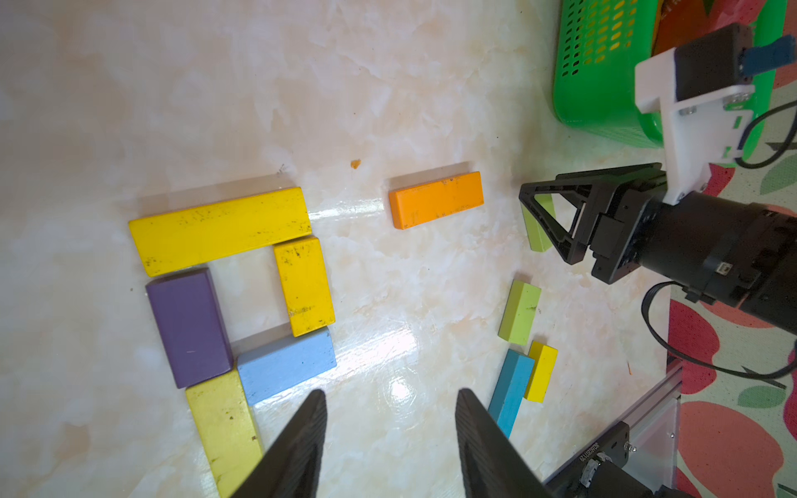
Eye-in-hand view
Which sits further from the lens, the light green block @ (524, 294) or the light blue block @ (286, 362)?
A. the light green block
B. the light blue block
A
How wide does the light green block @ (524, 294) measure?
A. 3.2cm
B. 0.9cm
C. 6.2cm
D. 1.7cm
A
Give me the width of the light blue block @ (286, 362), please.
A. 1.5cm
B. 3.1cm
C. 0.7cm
B
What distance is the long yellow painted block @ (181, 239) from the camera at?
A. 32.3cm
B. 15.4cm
B
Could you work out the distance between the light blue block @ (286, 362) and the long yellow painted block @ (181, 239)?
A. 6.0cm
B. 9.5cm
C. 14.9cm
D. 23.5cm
B
